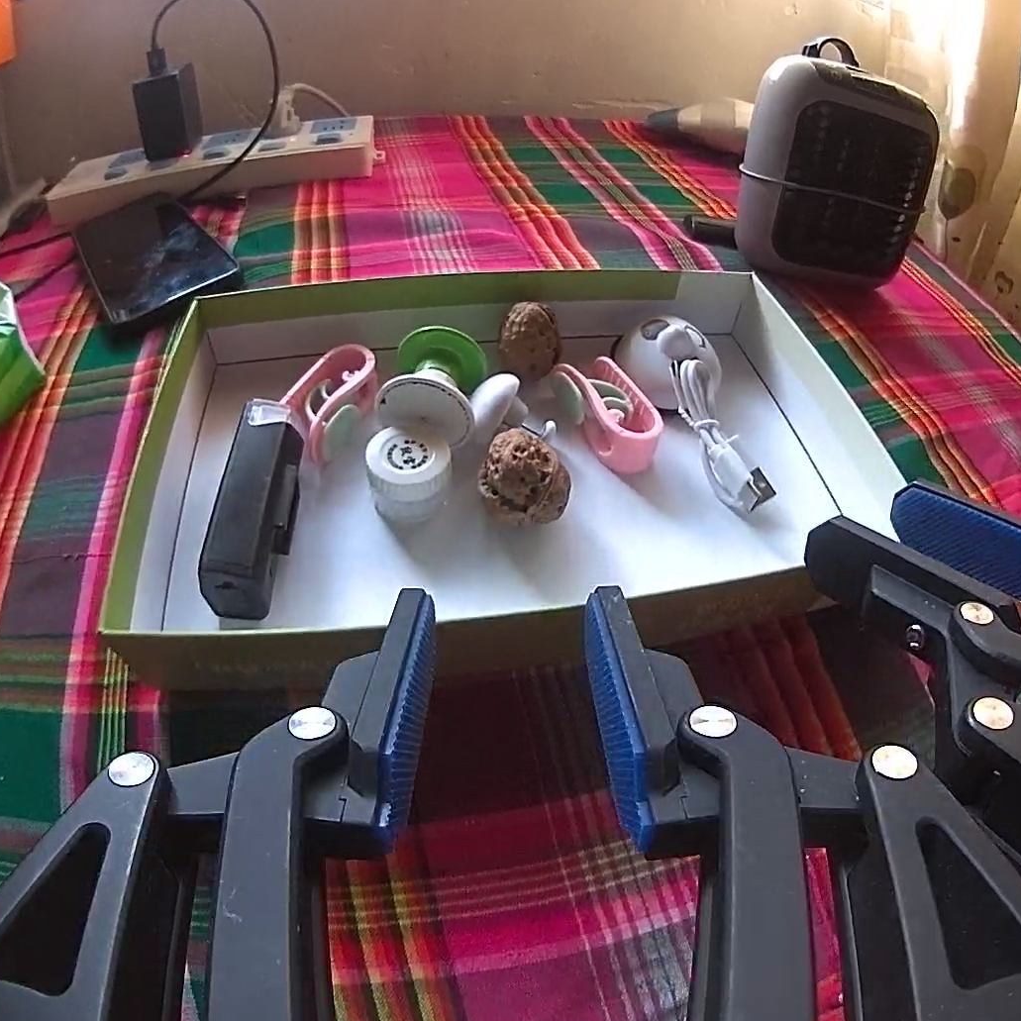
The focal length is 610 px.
- estimated 3D distance, the small grey fan at x=837, y=174 to the tray at x=827, y=412: 157 mm
- the plaid cloth at x=510, y=917 → the walnut at x=522, y=476 length: 121 mm
- nearest pick (the tray, the walnut): the walnut
- the walnut_width: 28 mm
- deeper of the small grey fan and the white cap: the small grey fan
